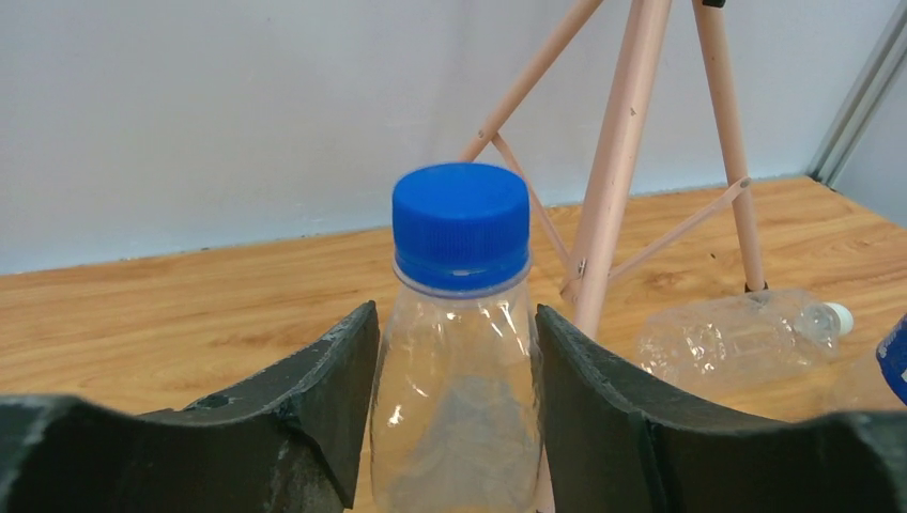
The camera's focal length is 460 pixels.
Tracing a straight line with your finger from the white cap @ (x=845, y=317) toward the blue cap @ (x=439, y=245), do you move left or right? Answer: left
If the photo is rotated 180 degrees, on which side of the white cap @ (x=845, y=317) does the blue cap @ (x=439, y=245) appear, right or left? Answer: right
